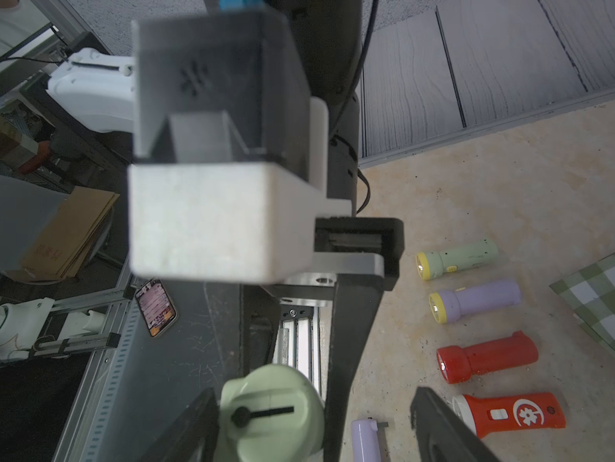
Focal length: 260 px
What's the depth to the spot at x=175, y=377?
About 20.7 in.

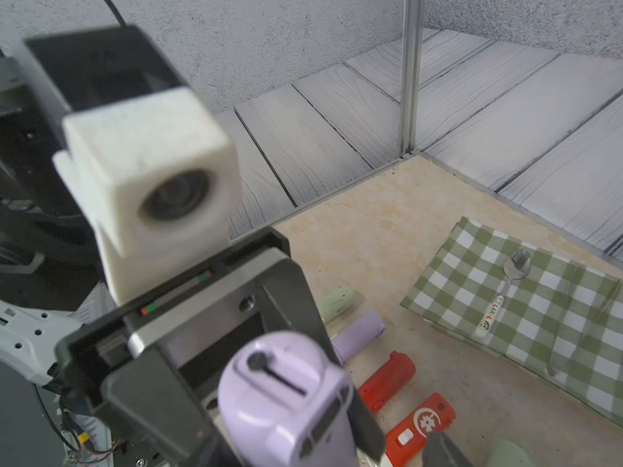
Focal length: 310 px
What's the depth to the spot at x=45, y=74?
About 3.0 in.

